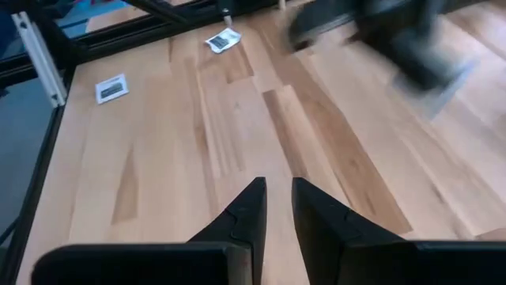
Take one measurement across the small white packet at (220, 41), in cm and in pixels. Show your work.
Real size ~ 5.5 cm
Edges: (211, 48), (237, 32)
Apparent size = sqrt((237 - 211)**2 + (48 - 32)**2) = 31 px
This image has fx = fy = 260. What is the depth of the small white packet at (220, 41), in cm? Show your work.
Depth = focal length * real size / apparent size = 260 * 5.5 / 31 = 46.1 cm
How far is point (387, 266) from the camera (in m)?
0.04
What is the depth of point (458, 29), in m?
0.37
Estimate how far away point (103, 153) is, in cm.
34.9
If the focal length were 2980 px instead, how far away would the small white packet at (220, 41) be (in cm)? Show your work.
Depth = focal length * real size / apparent size = 2980 * 5.5 / 31 = 528.7 cm
